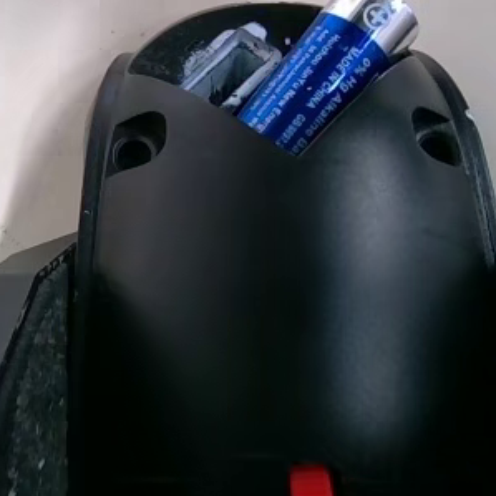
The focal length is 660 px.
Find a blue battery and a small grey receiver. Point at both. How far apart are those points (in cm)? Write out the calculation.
Blue battery: at (330, 67), depth ≈ 9.0 cm
Small grey receiver: at (231, 67), depth ≈ 9.8 cm
Offset in the image plane ≈ 1.4 cm
Depth offset = 9.8 - 9.0 = 0.8 cm
Distance = √(offset in the image plane² + depth offset²) = √(1.4² + 0.8²) = 1.6 cm
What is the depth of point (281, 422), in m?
0.074
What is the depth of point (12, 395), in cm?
6.2
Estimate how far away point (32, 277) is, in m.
0.077
